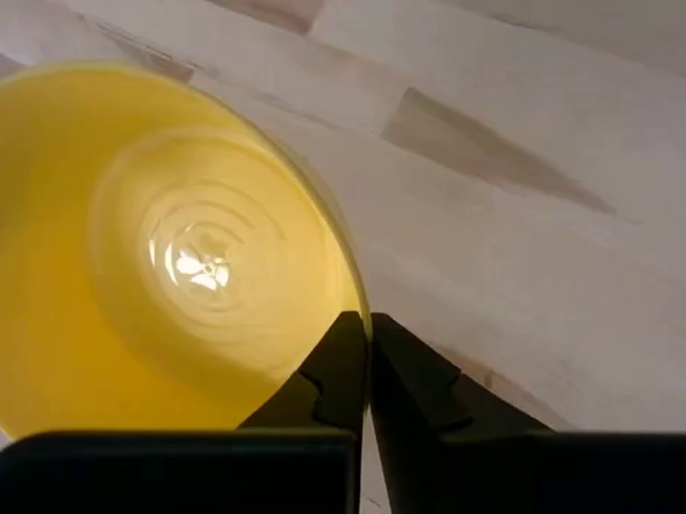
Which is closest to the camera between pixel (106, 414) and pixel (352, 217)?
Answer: pixel (106, 414)
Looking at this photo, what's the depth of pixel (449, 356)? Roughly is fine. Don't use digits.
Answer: twenty-two centimetres
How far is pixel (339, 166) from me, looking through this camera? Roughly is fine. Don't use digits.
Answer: twenty-five centimetres
